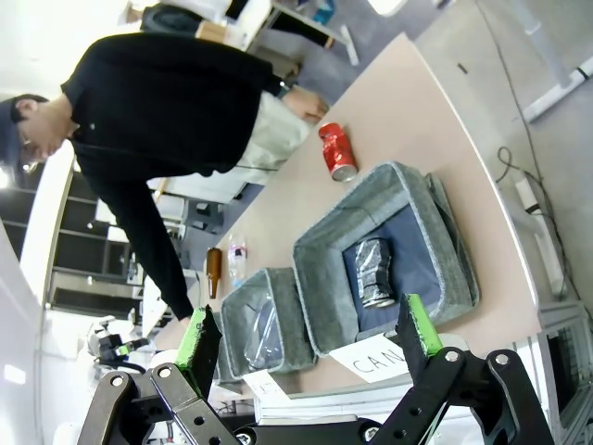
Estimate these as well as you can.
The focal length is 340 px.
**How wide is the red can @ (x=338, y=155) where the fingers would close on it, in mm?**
Approximately 56 mm.

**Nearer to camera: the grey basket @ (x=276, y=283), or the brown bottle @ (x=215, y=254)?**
The grey basket.

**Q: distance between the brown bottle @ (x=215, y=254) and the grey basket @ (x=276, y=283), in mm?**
Approximately 614 mm.

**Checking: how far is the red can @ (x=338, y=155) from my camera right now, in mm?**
Approximately 647 mm.

